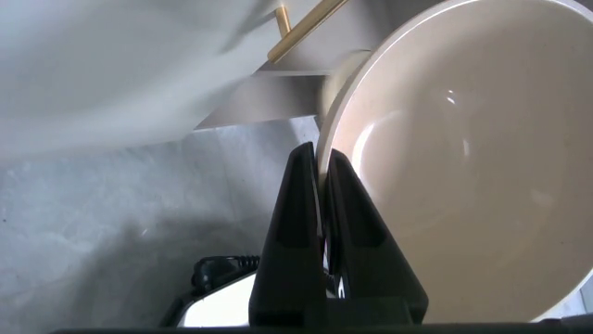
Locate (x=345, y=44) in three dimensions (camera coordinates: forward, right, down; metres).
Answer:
(0.526, 0.087, -0.219)

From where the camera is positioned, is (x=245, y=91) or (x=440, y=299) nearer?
(x=440, y=299)

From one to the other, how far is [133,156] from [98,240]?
179 mm

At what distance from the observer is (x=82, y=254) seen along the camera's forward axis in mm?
569

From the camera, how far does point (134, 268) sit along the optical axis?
62.3 cm

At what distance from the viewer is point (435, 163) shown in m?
0.169

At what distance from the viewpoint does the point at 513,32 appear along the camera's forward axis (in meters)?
0.130

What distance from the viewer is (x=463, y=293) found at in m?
0.153

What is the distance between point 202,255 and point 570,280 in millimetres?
685

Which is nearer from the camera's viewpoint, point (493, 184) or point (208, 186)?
point (493, 184)

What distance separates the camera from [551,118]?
14.5 centimetres

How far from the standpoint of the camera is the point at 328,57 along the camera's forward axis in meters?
0.502

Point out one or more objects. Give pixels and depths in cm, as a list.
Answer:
- bowl (463, 159): 16.9 cm

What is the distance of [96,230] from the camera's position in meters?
0.585

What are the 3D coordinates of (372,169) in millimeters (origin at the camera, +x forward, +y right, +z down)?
(162, 41, -1)

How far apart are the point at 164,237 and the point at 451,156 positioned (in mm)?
639

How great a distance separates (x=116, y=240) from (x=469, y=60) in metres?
0.670
